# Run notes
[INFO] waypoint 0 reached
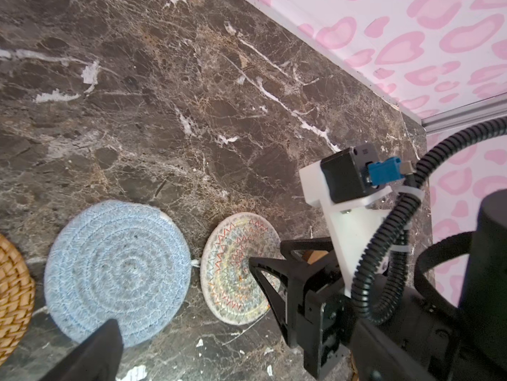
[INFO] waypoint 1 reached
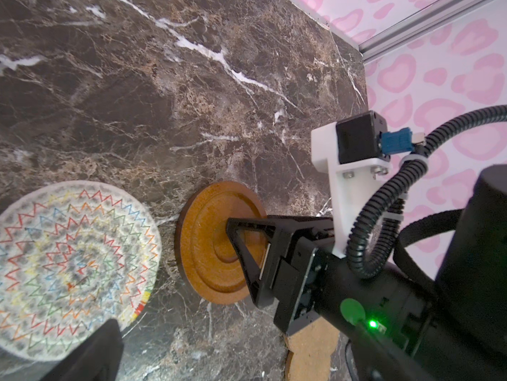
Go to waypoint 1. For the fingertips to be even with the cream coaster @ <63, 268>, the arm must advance fifty-eight millimetres.
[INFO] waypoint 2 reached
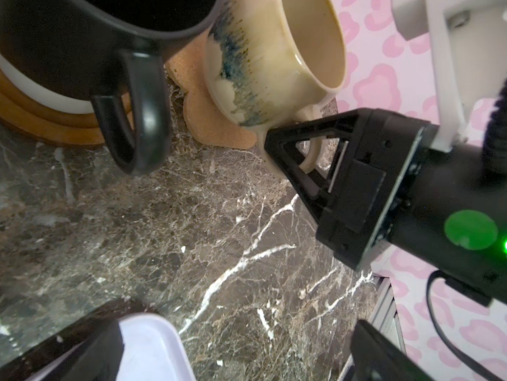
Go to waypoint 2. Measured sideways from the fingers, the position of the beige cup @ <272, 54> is twenty-four millimetres to the right.
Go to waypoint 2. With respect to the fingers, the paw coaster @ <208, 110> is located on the left.
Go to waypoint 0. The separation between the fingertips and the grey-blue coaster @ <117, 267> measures one hundred thirty millimetres.
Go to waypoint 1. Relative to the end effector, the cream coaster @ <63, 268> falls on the left.
